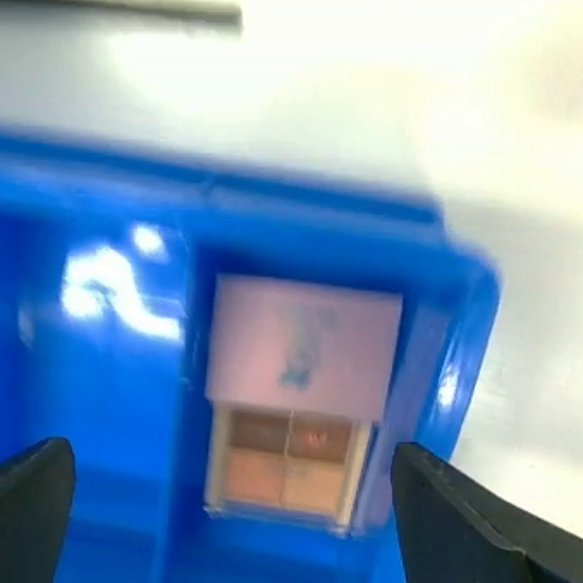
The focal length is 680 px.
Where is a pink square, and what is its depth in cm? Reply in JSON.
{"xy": [296, 346], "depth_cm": 26.8}
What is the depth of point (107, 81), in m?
0.252
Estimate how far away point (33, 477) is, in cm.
12.4
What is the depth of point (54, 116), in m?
0.259
